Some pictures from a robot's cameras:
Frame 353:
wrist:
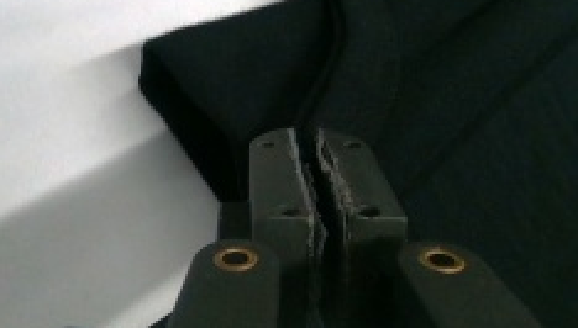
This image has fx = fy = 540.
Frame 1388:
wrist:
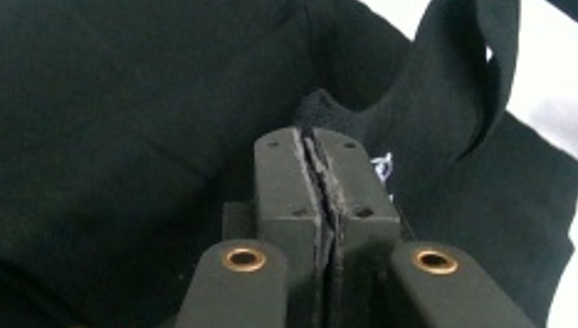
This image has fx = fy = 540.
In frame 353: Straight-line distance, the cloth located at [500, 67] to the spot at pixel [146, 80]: 16.6 cm.
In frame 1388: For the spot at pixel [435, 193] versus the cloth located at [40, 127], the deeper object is the spot at pixel [435, 193].
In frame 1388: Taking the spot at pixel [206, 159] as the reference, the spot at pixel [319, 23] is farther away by 9.8 cm.
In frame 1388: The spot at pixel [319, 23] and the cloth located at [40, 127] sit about 19.1 cm from each other.
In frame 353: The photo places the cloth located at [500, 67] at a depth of 24.0 cm.
